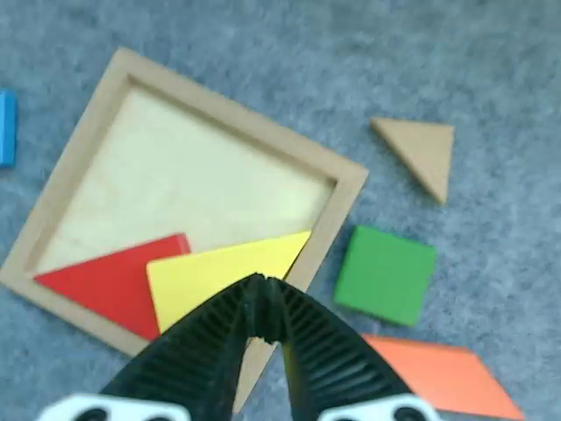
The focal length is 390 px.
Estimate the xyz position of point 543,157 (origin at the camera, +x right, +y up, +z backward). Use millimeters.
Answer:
(109, 23, -170)

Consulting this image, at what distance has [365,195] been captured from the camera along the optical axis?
17.3cm

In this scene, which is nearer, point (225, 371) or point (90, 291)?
point (225, 371)

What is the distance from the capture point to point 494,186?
0.170 m

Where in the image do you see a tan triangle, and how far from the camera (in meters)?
(422,150), 0.162 meters

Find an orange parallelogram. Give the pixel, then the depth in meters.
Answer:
[437, 376], 0.160 meters

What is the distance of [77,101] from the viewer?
179 millimetres

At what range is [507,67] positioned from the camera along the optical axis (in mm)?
172

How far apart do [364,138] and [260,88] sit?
0.167ft

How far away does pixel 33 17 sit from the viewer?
181mm

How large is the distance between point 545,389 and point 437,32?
0.160m

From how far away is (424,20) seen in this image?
174 mm

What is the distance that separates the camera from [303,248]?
6.51 inches

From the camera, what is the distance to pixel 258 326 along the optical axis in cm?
11.0

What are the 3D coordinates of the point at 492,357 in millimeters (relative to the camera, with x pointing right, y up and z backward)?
(86, -62, -168)

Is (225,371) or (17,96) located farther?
(17,96)

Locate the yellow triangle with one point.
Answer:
[223, 270]

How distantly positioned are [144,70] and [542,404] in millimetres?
222

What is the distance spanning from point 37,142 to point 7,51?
0.046 metres

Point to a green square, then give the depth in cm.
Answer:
(386, 274), 16.2 cm

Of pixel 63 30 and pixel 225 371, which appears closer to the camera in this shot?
pixel 225 371
